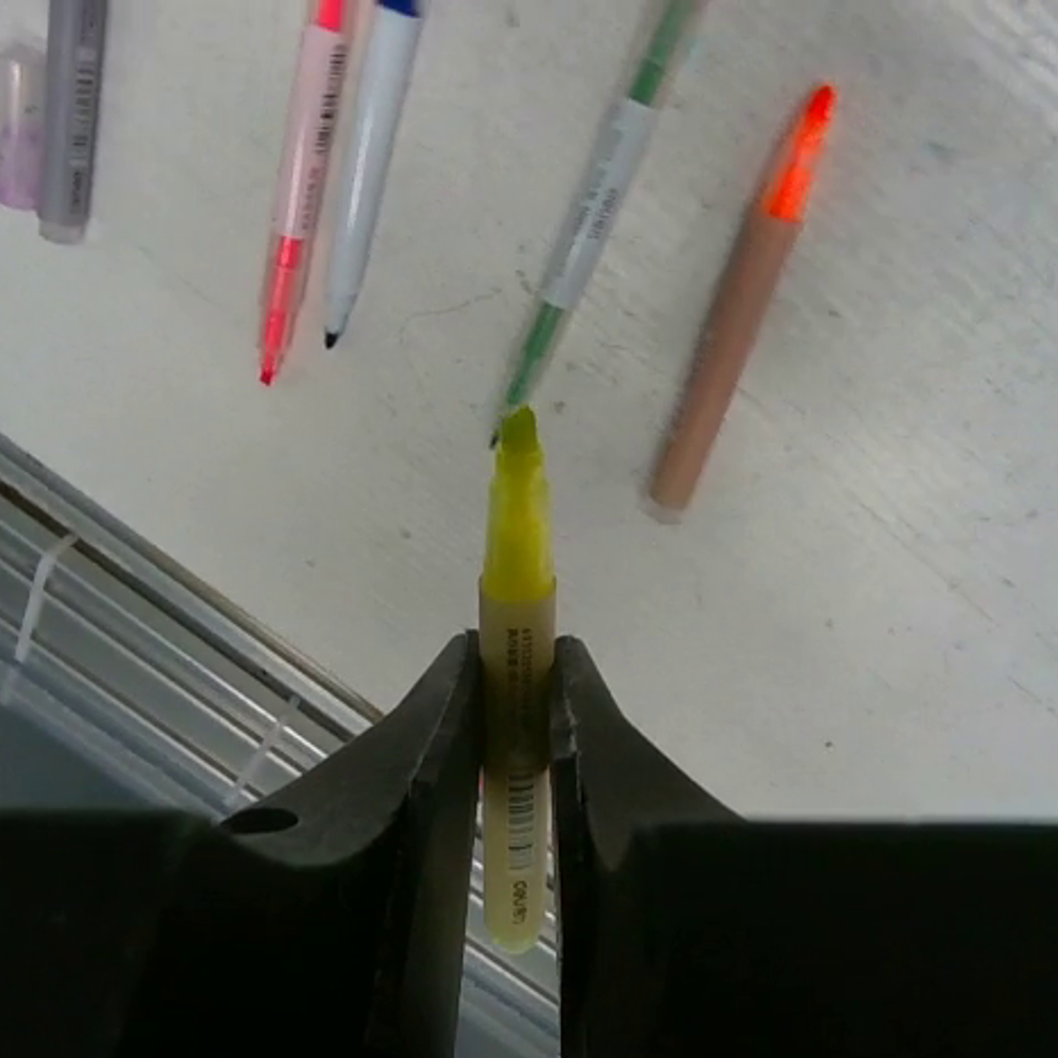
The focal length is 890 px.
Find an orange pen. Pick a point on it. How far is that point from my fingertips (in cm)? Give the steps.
Where the fingertips would meet: pixel (518, 657), depth ≈ 14.9 cm
Orange pen: pixel (775, 221), depth ≈ 19.1 cm
Forward = object depth - fingertip depth = 19.1 - 14.9 = 4.2 cm
Right of the fingertips ≈ 5.3 cm
Down from the fingertips ≈ -8.9 cm
Total distance = √(forward² + right² + down²) = √(4.2² + 5.3² + (-8.9)²) = 11.2 cm
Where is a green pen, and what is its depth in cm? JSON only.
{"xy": [630, 126], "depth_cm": 18.9}
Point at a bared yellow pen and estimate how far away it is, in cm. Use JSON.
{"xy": [518, 577], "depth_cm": 12.9}
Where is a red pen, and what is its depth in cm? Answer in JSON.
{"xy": [321, 46], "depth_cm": 19.8}
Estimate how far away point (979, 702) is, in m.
0.248
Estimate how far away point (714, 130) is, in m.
0.193
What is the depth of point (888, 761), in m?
0.267
